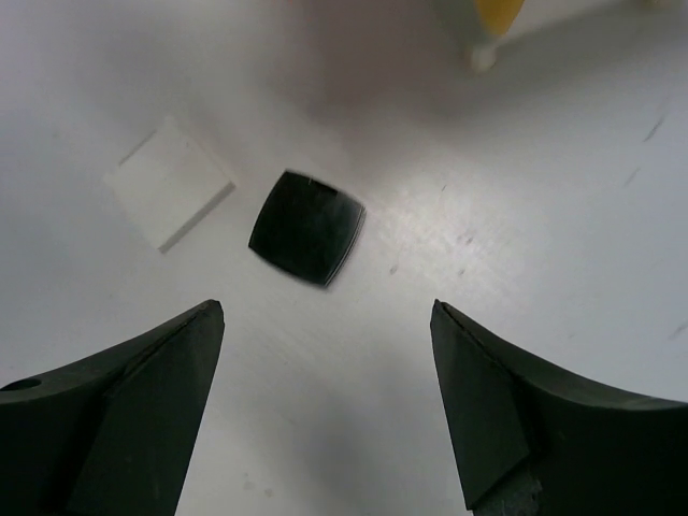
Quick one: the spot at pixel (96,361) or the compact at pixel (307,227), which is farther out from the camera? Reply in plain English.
Of the compact at pixel (307,227) and the spot at pixel (96,361), the one sitting further away is the compact at pixel (307,227).

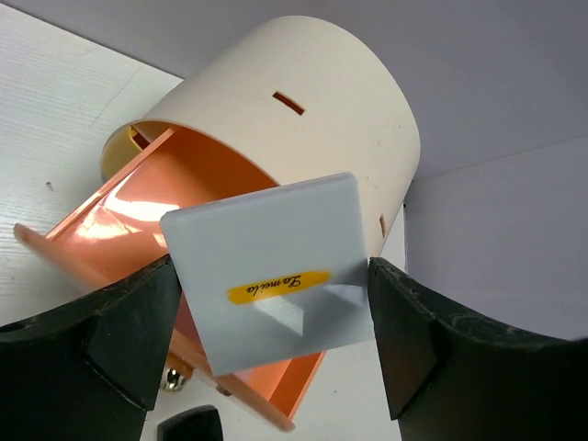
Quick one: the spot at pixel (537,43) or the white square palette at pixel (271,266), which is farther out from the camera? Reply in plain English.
Of the white square palette at pixel (271,266) and the spot at pixel (537,43), the one sitting further away is the spot at pixel (537,43).

